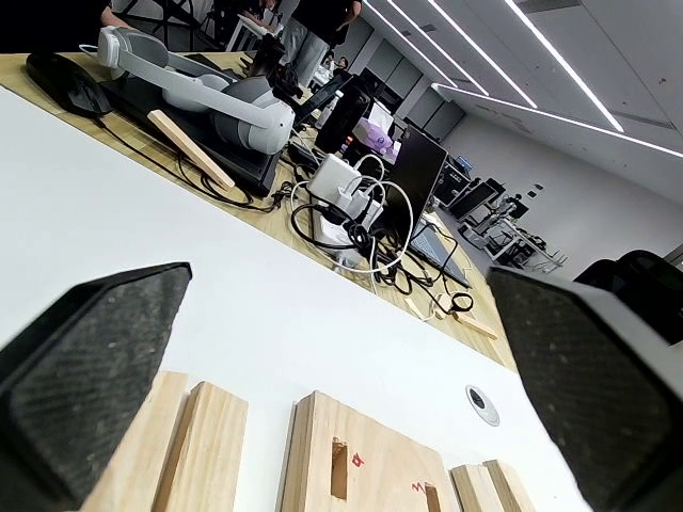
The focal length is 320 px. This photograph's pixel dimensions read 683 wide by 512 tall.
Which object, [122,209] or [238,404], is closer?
[238,404]

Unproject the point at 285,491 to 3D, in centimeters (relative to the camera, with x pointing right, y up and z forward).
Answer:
(-3.5, -14.9, 21.1)

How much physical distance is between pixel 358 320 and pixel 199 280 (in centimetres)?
21.1

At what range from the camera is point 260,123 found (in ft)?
1.694

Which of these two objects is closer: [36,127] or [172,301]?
[172,301]

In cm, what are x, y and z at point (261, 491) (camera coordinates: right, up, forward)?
(-5.0, -14.6, 20.8)

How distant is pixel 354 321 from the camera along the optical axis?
0.432m

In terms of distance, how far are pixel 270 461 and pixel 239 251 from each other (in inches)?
9.38

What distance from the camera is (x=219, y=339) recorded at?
279mm

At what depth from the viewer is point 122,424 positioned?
0.204ft

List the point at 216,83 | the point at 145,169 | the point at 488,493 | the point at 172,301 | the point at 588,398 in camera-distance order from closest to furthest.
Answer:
the point at 588,398
the point at 172,301
the point at 488,493
the point at 145,169
the point at 216,83

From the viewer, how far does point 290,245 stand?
0.495m

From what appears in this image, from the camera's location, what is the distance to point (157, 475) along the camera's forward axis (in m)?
0.168

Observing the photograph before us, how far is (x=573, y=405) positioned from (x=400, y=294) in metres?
0.558

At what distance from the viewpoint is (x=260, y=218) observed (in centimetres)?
50.1

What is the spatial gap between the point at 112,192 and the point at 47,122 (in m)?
0.119

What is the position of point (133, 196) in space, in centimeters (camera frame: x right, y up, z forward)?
(-22.3, 7.2, 35.2)

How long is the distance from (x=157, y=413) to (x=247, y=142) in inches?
18.07

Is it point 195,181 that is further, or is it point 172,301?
point 195,181

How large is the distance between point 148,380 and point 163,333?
0.034ft

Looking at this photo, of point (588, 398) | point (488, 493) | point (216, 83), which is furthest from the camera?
point (216, 83)

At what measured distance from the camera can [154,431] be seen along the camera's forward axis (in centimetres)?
18.1

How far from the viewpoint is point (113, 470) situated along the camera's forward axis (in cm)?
15.8
